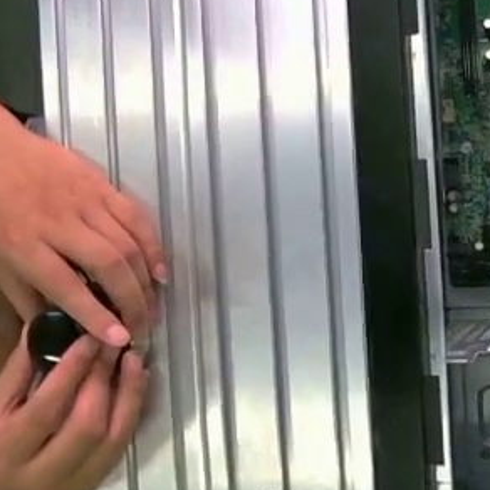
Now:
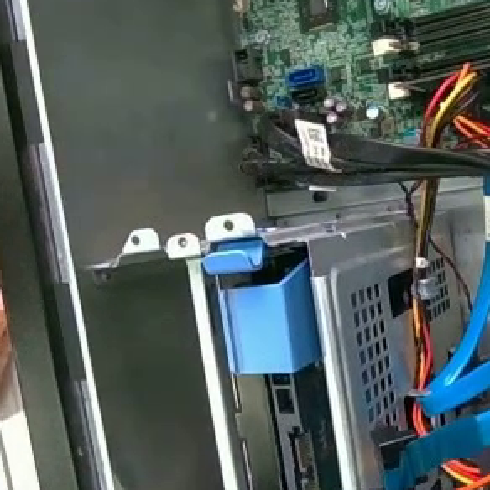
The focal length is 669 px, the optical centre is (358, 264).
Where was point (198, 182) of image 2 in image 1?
hidden
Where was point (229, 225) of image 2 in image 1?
out of view
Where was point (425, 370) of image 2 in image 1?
out of view
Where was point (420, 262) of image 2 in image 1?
out of view
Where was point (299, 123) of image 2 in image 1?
out of view
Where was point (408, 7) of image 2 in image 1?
out of view
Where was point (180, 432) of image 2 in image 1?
out of view
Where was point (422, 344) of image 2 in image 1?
out of view
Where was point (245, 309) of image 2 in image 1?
out of view
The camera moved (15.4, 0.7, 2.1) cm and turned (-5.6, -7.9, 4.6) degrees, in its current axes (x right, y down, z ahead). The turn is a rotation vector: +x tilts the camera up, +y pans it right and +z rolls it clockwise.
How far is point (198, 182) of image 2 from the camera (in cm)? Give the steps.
Same point in image 1: hidden, so can't triangulate
Depth ≈ 29.8 cm
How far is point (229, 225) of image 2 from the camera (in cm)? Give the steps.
Same point in image 1: out of view, so can't triangulate
Depth ≈ 19.3 cm
